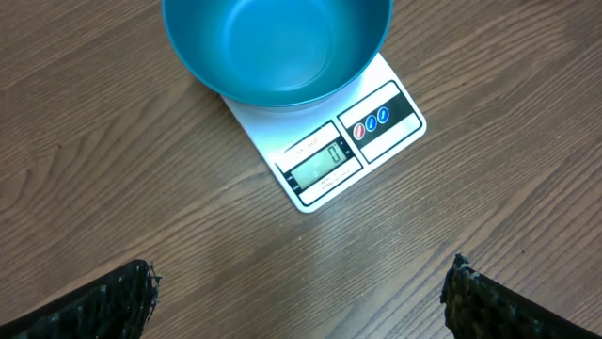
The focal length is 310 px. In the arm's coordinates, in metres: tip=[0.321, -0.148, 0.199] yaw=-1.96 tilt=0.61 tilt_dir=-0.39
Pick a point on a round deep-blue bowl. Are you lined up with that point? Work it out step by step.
Round deep-blue bowl: at (275, 52)
Where the gripper would land if lowered vertically: (299, 237)
Offset right in the picture ≈ -0.025 m
Offset up in the picture ≈ 0.169 m
Picture right, in the arm's axes = (cos(yaw), sin(yaw)) = (cos(-1.96), sin(-1.96)) = (-0.379, -0.925)
Picture up, in the arm's axes = (-sin(yaw), cos(yaw)) = (0.925, -0.379)
Move = offset right · picture right + offset up · picture up = -0.025 · (-0.379, -0.925) + 0.169 · (0.925, -0.379) = (0.166, -0.041) m
Goal = tip + move = (0.321, -0.148) + (0.166, -0.041) = (0.487, -0.189) m
Length of the move = √(0.166² + (-0.041)²) = 0.171 m
Lined up (within 0.02 m)? 0.171 ≥ 0.02, so no
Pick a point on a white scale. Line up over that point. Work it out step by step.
White scale: at (324, 140)
Where the gripper would land if lowered vertically: (299, 237)
Offset right in the picture ≈ 0.023 m
Offset up in the picture ≈ 0.092 m
Picture right, in the arm's axes = (cos(yaw), sin(yaw)) = (cos(-1.96), sin(-1.96)) = (-0.379, -0.925)
Picture up, in the arm's axes = (-sin(yaw), cos(yaw)) = (0.925, -0.379)
Move = offset right · picture right + offset up · picture up = 0.023 · (-0.379, -0.925) + 0.092 · (0.925, -0.379) = (0.076, -0.056) m
Goal = tip + move = (0.321, -0.148) + (0.076, -0.056) = (0.397, -0.204) m
Length of the move = √(0.076² + (-0.056)²) = 0.094 m
Lined up before the move (within 0.02 m)? 0.094 ≥ 0.02, so no
